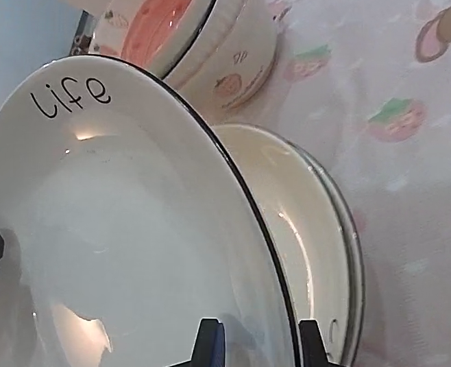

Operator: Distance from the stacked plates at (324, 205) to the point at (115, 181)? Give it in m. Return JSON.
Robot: {"value_m": 0.080}
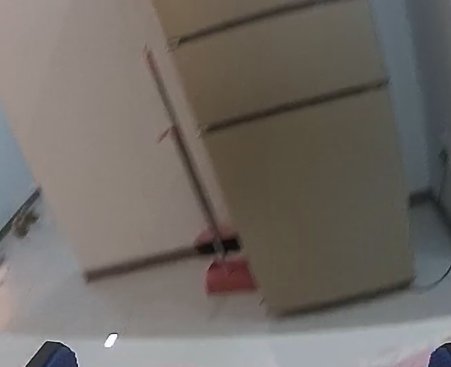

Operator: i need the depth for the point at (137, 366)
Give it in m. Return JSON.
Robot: {"value_m": 0.391}
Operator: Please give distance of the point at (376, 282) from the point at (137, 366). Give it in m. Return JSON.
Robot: {"value_m": 1.065}
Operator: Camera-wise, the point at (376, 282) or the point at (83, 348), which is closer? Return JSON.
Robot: {"value": "point at (83, 348)"}
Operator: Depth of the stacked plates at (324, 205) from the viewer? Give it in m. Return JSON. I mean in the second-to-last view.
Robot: {"value_m": 0.158}
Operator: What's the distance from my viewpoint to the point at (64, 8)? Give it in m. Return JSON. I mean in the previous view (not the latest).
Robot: {"value_m": 3.301}
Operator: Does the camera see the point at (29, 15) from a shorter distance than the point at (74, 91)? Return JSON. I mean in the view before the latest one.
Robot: {"value": false}
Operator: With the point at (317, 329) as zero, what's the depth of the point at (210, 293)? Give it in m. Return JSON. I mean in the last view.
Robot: {"value_m": 0.343}
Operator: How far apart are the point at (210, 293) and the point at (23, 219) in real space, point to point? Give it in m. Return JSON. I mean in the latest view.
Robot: {"value_m": 2.114}
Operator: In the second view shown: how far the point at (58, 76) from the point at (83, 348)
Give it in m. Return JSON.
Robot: {"value_m": 1.379}
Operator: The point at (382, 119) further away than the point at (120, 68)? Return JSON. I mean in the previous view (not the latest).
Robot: {"value": true}
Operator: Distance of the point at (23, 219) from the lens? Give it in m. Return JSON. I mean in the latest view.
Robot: {"value_m": 3.052}
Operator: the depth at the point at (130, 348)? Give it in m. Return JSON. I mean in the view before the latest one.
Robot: {"value_m": 0.156}
